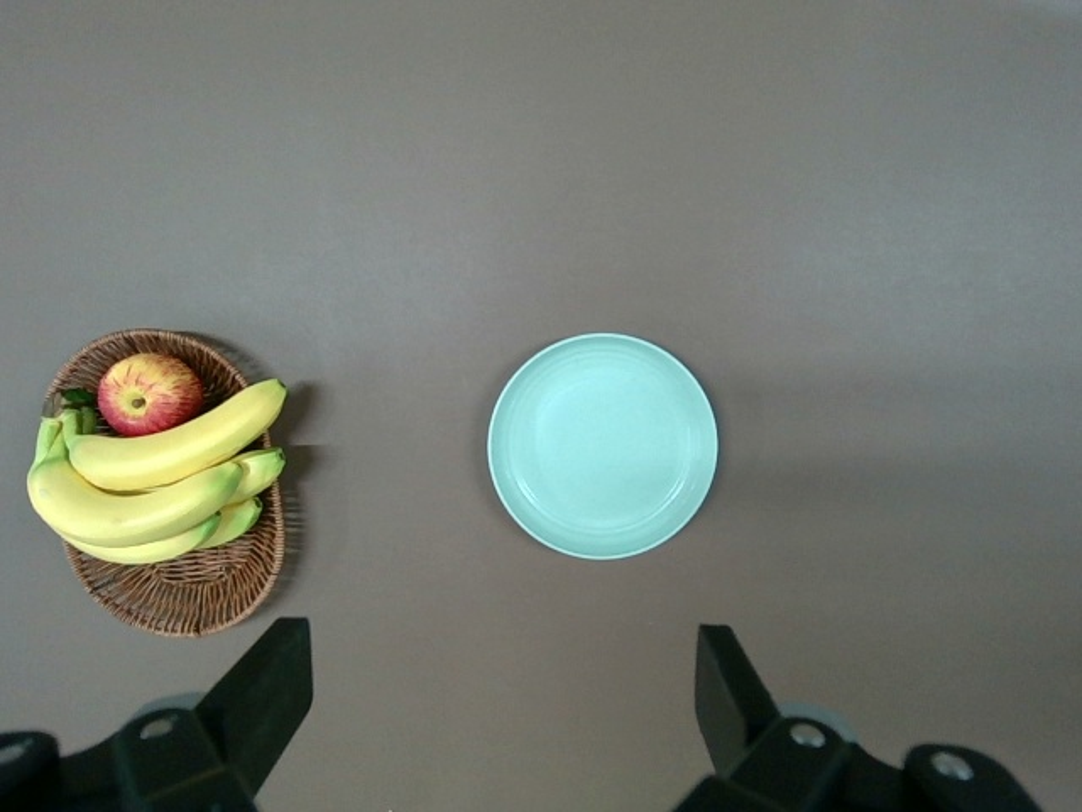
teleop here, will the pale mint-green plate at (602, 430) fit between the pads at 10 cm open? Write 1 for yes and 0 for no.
0

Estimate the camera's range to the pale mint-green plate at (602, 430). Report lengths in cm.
The pale mint-green plate at (602, 430) sits about 58.7 cm away.

